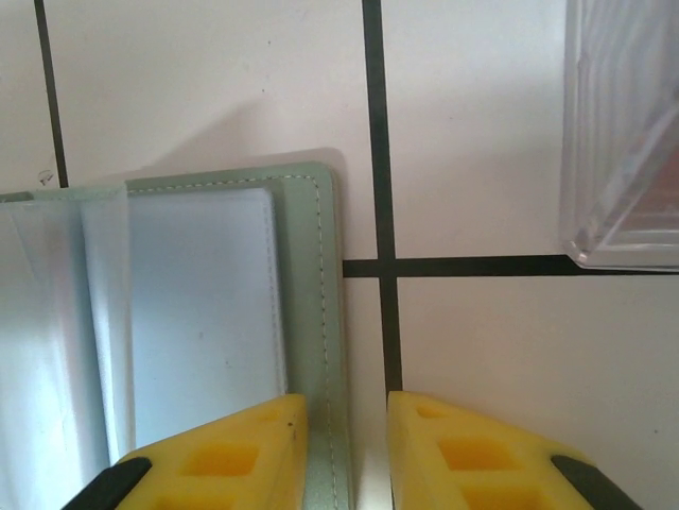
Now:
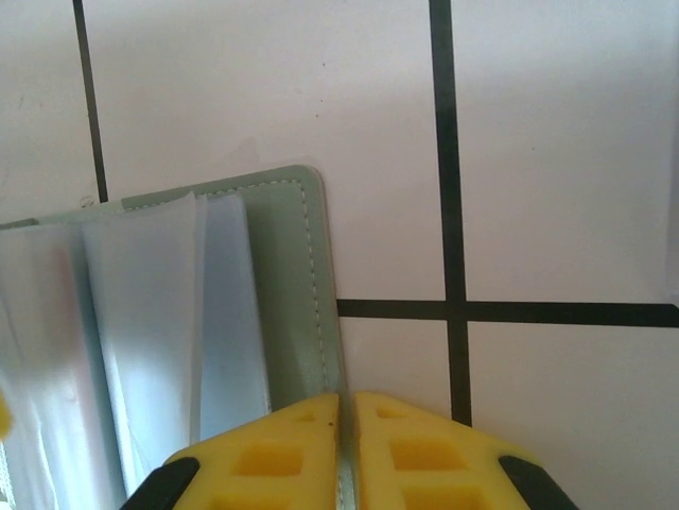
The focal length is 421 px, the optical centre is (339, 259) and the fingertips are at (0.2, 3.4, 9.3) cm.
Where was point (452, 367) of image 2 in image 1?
[384, 321]
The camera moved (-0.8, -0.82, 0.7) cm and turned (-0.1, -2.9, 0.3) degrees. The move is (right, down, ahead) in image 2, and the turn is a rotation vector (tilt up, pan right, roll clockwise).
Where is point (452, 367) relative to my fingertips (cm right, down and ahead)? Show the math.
Match in image 1: (384, 321)
Lens distortion: small
Corrected for the turn = (384, 321) rotated by (0.1, 2.9, -0.3) degrees = (406, 320)
Shift in y = 320 - 367 = -47 px
Pixels from centre = 320 - 259 = 61 px
Depth = (focal length * move down - pixels from centre * move ahead) / shift = (421 * (-0.82) - 61 * 0.7) / (-47) = (-345.22 - 42.7) / (-47) = -387.92 / (-47) = 8.3 cm
Right of the camera = (x - centre x) * depth / focal length = (452 - 339) * 8.3 / 421 = 2.2 cm
Down from the camera = (y - centre y) * depth / focal length = (367 - 259) * 8.3 / 421 = 2.1 cm
From the fingertips = (right, down, depth) - fingertips = (2.2, 2.1, 8.3) - (0.2, 3.4, 9.3) = (2.0, -1.3, -1.0) cm
Between the fingers? maybe
